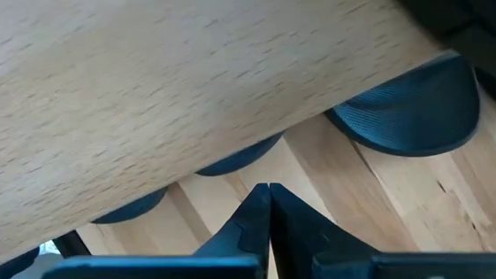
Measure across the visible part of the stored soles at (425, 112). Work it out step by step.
Real size ≈ 8.4 cm
Opposite edges: (361, 143), (478, 88)
Apparent size = √((478 - 361)² + (143 - 88)²) = 129 px
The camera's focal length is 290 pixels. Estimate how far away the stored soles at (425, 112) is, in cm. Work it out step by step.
Depth = focal length · real size / apparent size = 290 · 8.4 / 129 = 18.9 cm
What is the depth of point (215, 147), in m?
0.07
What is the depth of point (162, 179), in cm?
7.7
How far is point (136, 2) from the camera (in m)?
0.07
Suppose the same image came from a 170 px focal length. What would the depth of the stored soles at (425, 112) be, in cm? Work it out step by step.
Depth = focal length · real size / apparent size = 170 · 8.4 / 129 = 11.1 cm
